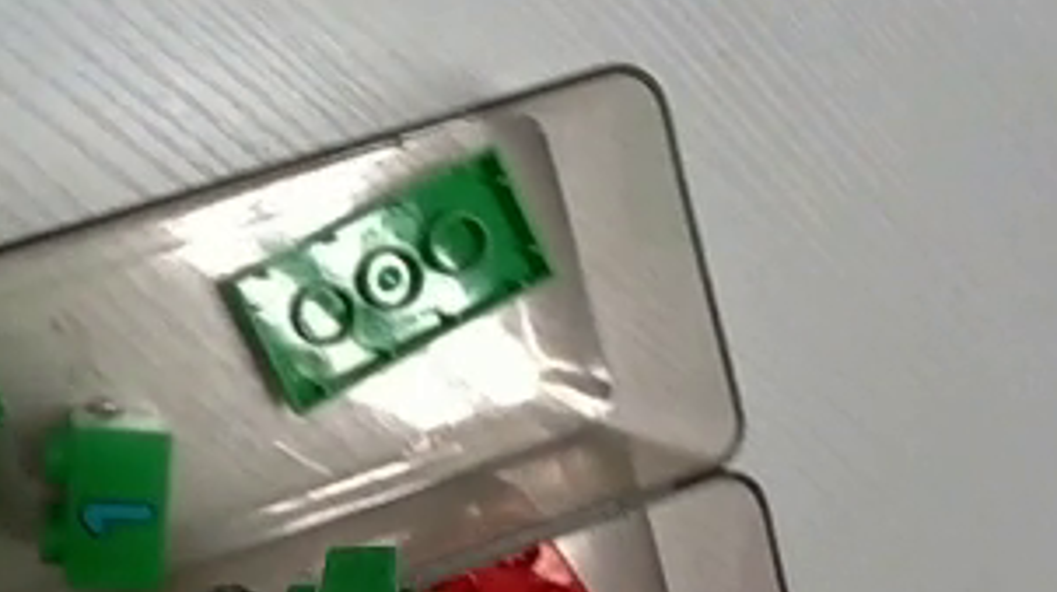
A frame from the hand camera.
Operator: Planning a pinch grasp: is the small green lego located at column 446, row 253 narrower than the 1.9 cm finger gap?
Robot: no
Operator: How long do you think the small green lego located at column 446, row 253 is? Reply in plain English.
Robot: My estimate is 6.5 cm.
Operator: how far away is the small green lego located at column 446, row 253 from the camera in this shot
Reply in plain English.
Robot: Depth: 29.5 cm.
